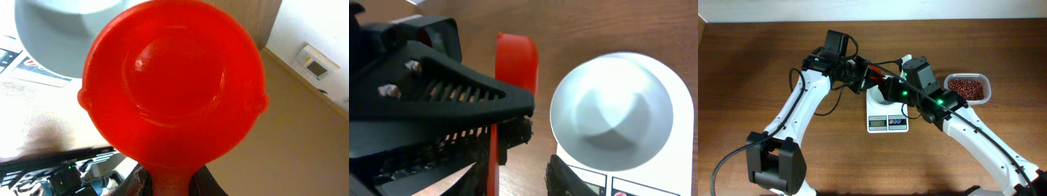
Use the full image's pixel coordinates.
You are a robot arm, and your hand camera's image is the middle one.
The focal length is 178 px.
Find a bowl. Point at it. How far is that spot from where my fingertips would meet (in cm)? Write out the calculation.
Where the fingertips would meet: pixel (521, 162), depth ≈ 9.5 cm
Bowl: pixel (610, 113), depth ≈ 21.9 cm
Forward = object depth − fingertip depth = 21.9 − 9.5 = 12.4 cm
Right of the fingertips ≈ 11.0 cm
Down from the fingertips ≈ -1.4 cm
Straight-line distance = √(forward² + right² + down²) = √(12.4² + 11.0² + (-1.4)²) = 16.6 cm
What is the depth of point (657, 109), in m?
0.187
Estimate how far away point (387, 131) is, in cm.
6.4
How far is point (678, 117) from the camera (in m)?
0.190
